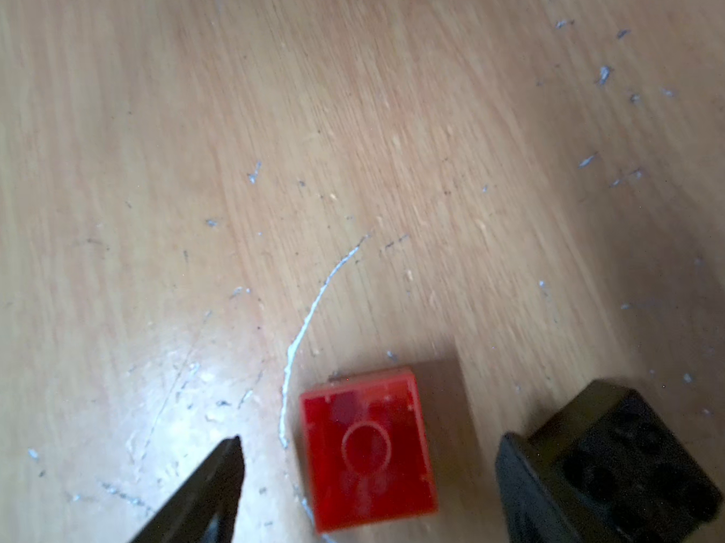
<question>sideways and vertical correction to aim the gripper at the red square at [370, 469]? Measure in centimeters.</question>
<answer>0.2 centimetres right and 0.3 centimetres down</answer>
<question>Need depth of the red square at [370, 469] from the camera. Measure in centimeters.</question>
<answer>about 9.5 centimetres</answer>
